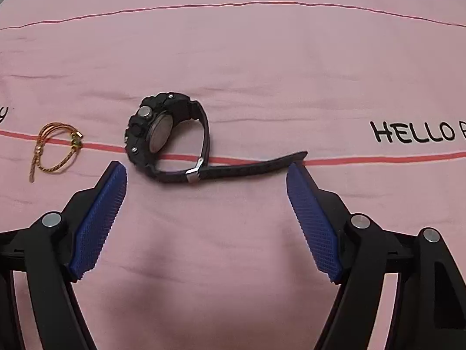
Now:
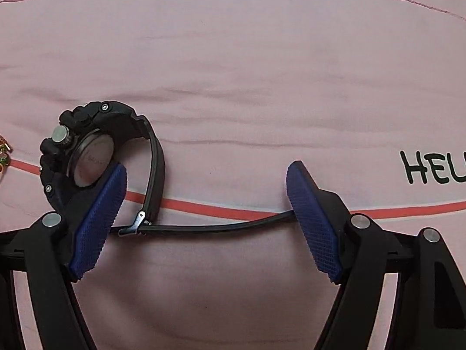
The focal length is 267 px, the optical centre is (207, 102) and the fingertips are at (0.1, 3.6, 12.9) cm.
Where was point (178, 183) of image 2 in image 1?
[218, 146]
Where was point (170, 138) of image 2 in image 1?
[209, 119]
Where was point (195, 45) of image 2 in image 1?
[219, 57]
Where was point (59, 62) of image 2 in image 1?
[113, 72]
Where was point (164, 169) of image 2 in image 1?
[209, 137]
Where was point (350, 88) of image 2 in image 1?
[334, 81]
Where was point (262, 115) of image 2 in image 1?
[272, 102]
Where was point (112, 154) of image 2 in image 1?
[170, 130]
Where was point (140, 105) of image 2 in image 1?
[190, 96]
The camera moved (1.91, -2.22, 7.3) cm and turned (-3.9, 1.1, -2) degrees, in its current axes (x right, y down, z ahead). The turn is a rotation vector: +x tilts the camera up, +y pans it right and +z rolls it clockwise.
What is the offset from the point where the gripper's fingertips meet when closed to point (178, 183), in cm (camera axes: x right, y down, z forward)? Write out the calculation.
Same point in image 1: (218, 146)
Lens distortion: small
With the camera's turn undone = (218, 146) rotated by (3.9, -1.1, 2) degrees = (212, 128)
Shift in y = 128 − 183 = -55 px
Pixels from centre = 128 − 102 = 26 px
Depth = (focal length × move down − pixels from centre × move ahead) / shift = (267 × (-2.22) − 26 × 7.3) / (-55) = (-592.74 − 189.8) / (-55) = -782.54 / (-55) = 14.2 cm
Right of the camera = (x − centre x) × depth / focal length = (178 − 207) × 14.2 / 267 = -1.5 cm
Down from the camera = (y − centre y) × depth / focal length = (183 − 102) × 14.2 / 267 = 4.3 cm
From the fingertips = (right, down, depth) − fingertips = (-1.5, 4.3, 14.2) − (0.1, 3.6, 12.9) = (-1.6, 0.7, 1.3) cm
Between the fingers? maybe
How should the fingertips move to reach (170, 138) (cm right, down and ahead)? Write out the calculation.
Same point in image 1: (209, 119)
Lens distortion: small
With the camera's turn undone = (209, 119) rotated by (3.9, -1.1, 2) degrees = (204, 101)
Shift in y = 101 − 138 = -37 px
Pixels from centre = 101 − 102 = -1 px
Depth = (focal length × move down − pixels from centre × move ahead) / shift = (267 × (-2.22) − (-1) × 7.3) / (-37) = (-592.74 − (-7.3)) / (-37) = -585.44 / (-37) = 15.8 cm
Right of the camera = (x − centre x) × depth / focal length = (170 − 207) × 15.8 / 267 = -2.2 cm
Down from the camera = (y − centre y) × depth / focal length = (138 − 102) × 15.8 / 267 = 2.1 cm
From the fingertips = (right, down, depth) − fingertips = (-2.2, 2.1, 15.8) − (0.1, 3.6, 12.9) = (-2.3, -1.5, 2.9) cm
Between the fingers? no
